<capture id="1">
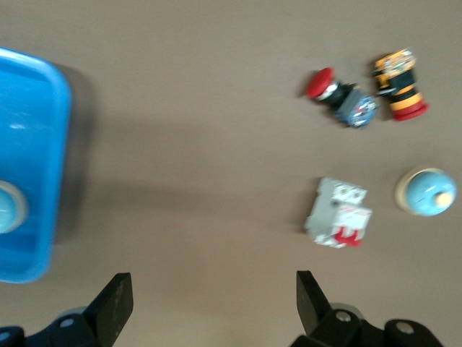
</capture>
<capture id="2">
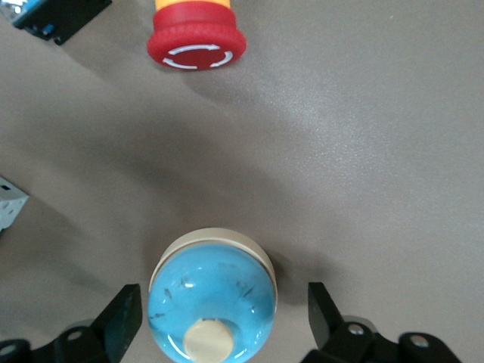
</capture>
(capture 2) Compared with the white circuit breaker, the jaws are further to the right in the image.
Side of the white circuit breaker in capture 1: right.
